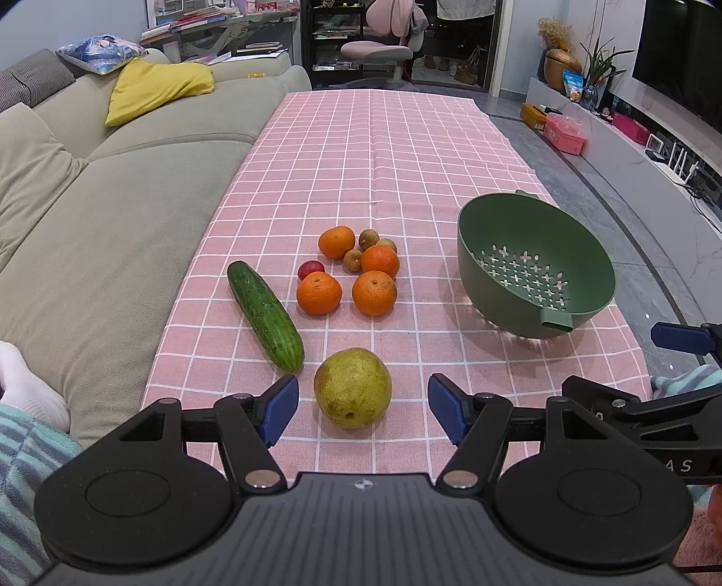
I want the one farther from the camera, the surface at (266, 409) or the surface at (383, 442).
Answer: the surface at (383, 442)
Would you say the surface at (432, 211) sits under 0.2 metres away from the camera?
Answer: no
Depth of the surface at (88, 332) from the viewer?
Answer: 0.318 metres
What is the true 3D distance from the surface at (461, 253) to the surface at (88, 332)?
Answer: 0.449 metres
Is the surface at (130, 139) nearer the camera than the surface at (461, 253), or is it the reverse?
Answer: the surface at (461, 253)
What distance is the surface at (550, 357) from the camera at?
Answer: 0.318 metres
